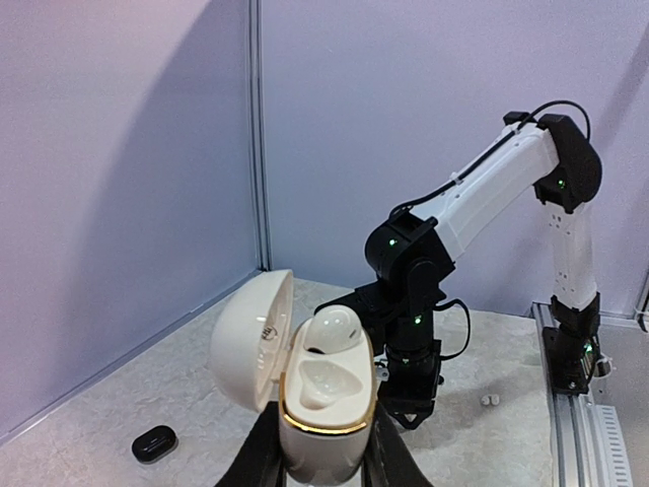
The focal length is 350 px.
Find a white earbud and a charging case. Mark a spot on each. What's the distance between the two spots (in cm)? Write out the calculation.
White earbud: pixel (335, 330), depth: about 9.1 cm
Charging case: pixel (328, 390), depth: about 7.3 cm
Offset across the image: about 1.0 cm
Depth offset = 9.1 - 7.3 = 1.8 cm
Distance = sqrt(offset across the image^2 + depth offset^2) = sqrt(1.0^2 + 1.8^2) = 2.1 cm
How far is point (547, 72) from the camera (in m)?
0.55
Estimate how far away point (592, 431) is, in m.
0.34
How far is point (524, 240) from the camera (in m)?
0.68
